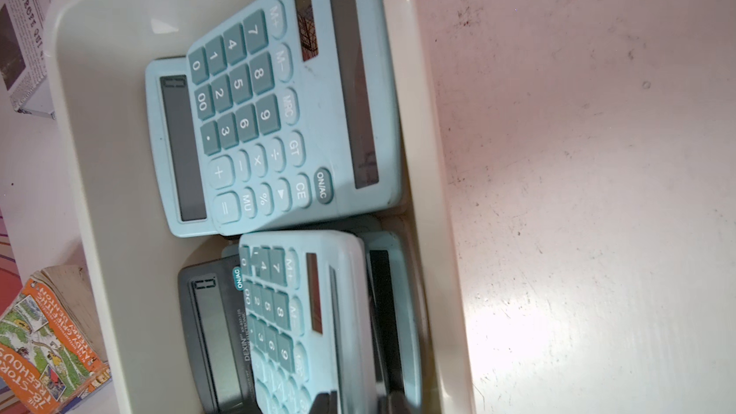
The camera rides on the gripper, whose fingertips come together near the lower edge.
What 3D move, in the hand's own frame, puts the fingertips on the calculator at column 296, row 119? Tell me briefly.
You'd move 1.5 inches left, 2.8 inches up and 4.3 inches forward.
